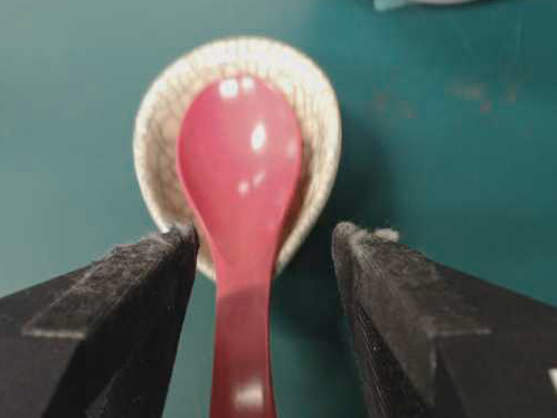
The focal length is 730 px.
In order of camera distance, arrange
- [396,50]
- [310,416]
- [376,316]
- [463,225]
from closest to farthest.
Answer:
[376,316], [310,416], [463,225], [396,50]

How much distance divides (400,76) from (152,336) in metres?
0.16

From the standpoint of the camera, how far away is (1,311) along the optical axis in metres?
0.09

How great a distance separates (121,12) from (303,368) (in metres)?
0.17

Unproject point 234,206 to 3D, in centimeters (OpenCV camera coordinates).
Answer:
(-1.3, -0.1, 20.9)

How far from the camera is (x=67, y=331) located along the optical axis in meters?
0.09

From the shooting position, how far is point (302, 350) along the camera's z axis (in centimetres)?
20.3

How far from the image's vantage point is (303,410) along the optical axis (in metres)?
0.19

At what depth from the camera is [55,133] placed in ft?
0.86

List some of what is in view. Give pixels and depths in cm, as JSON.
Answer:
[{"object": "spoon", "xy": [241, 174], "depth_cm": 21.8}]

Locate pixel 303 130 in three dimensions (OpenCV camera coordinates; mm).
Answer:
(8, -24, 225)

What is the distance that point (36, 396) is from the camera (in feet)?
0.25

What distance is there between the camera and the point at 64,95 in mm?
272

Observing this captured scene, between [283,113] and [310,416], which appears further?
[283,113]

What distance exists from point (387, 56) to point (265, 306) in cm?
13.1

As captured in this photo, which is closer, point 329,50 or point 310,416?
point 310,416

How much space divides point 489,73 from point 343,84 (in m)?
0.05

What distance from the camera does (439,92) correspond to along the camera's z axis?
252 millimetres
